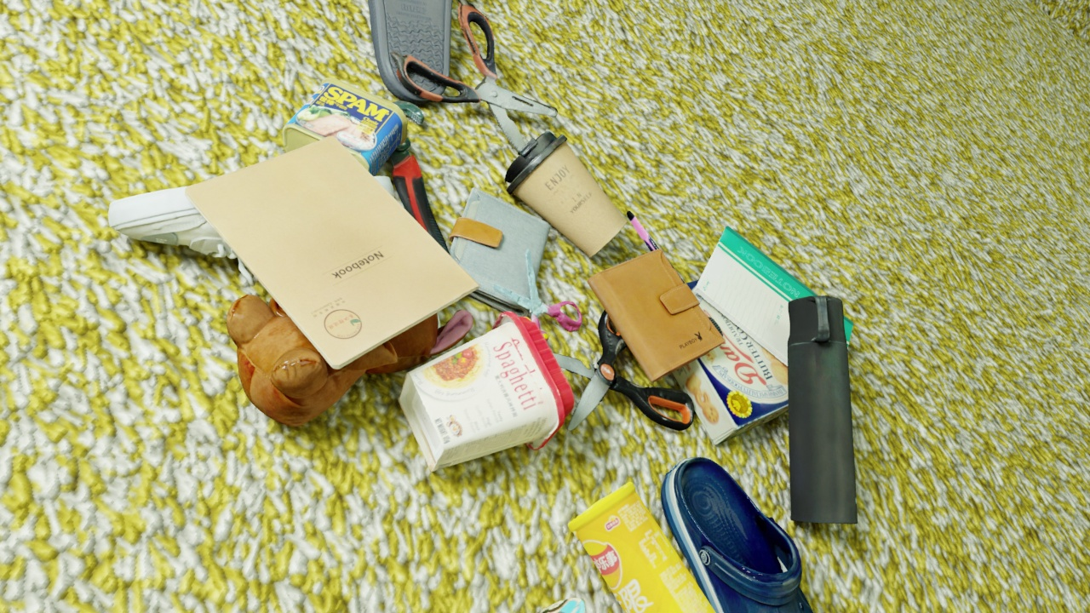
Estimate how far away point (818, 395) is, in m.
0.813
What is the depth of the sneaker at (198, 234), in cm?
70.6
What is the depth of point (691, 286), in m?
0.895
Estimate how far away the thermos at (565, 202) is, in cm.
90.3
